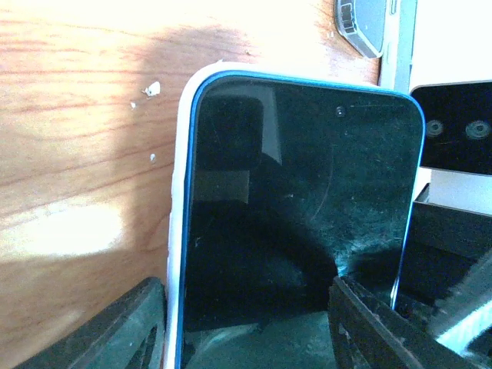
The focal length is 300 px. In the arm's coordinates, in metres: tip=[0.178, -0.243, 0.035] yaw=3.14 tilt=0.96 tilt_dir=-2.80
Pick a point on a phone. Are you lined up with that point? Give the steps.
Phone: pixel (296, 165)
Spot straight below the gripper: (220, 285)
Error right in the image ≈ 0.025 m
Error up in the image ≈ 0.039 m
Image right, in the arm's axes = (cos(yaw), sin(yaw)) = (cos(3.14), sin(3.14)) = (-1.000, 0.002)
Image up, in the arm's axes = (-sin(yaw), cos(yaw)) = (-0.002, -1.000)
Move = error right × image right + error up × image up = 0.025 × (-1.000, 0.002) + 0.039 × (-0.002, -1.000) = (-0.025, -0.039) m
Goal = tip + move = (0.178, -0.243) + (-0.025, -0.039) = (0.153, -0.282) m
Length of the move = √((-0.025)² + (-0.039)²) = 0.046 m
Lined up (within 0.02 m)? 0.046 ≥ 0.02, so no
